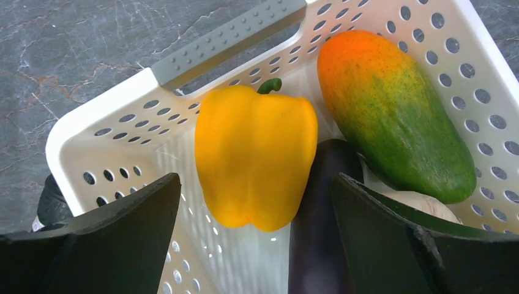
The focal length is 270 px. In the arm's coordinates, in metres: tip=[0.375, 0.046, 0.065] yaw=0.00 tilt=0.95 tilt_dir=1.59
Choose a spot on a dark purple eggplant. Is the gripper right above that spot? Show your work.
Dark purple eggplant: at (324, 227)
Going straight down, the gripper lands at: (255, 177)
Offset right in the picture ≈ 0.040 m
Offset up in the picture ≈ -0.029 m
Picture right, in the arm's axes = (cos(yaw), sin(yaw)) = (cos(0.00), sin(0.00)) = (1.000, 0.000)
Picture up, in the arm's axes = (-sin(yaw), cos(yaw)) = (0.000, 1.000)
Move = offset right · picture right + offset up · picture up = 0.040 · (1.000, 0.000) + (-0.029) · (0.000, 1.000) = (0.040, -0.029) m
Target = tip + move = (0.375, 0.046) + (0.040, -0.029) = (0.415, 0.017) m
Distance to move = √(0.040² + (-0.029)²) = 0.049 m
Lined up (within 0.02 m)? 0.049 ≥ 0.02, so no
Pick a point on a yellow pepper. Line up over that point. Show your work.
Yellow pepper: at (254, 154)
Going straight down, the gripper lands at: (255, 177)
Offset right in the picture ≈ 0.000 m
Offset up in the picture ≈ 0.013 m
Picture right, in the arm's axes = (cos(yaw), sin(yaw)) = (cos(0.00), sin(0.00)) = (1.000, 0.000)
Picture up, in the arm's axes = (-sin(yaw), cos(yaw)) = (0.000, 1.000)
Move = offset right · picture right + offset up · picture up = 0.000 · (1.000, 0.000) + 0.013 · (0.000, 1.000) = (0.000, 0.013) m
Target = tip + move = (0.375, 0.046) + (0.000, 0.013) = (0.375, 0.059) m
Distance to move = √(0.000² + 0.013²) = 0.013 m
Lined up before moving (within 0.02 m)? 0.013 < 0.02, so yes
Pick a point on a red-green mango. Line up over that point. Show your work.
Red-green mango: at (392, 117)
Going straight down, the gripper lands at: (255, 177)
Offset right in the picture ≈ 0.074 m
Offset up in the picture ≈ 0.033 m
Picture right, in the arm's axes = (cos(yaw), sin(yaw)) = (cos(0.00), sin(0.00)) = (1.000, 0.000)
Picture up, in the arm's axes = (-sin(yaw), cos(yaw)) = (0.000, 1.000)
Move = offset right · picture right + offset up · picture up = 0.074 · (1.000, 0.000) + 0.033 · (0.000, 1.000) = (0.074, 0.033) m
Target = tip + move = (0.375, 0.046) + (0.074, 0.033) = (0.449, 0.079) m
Distance to move = √(0.074² + 0.033²) = 0.081 m
Lined up before moving (within 0.02 m)? 0.081 ≥ 0.02, so no
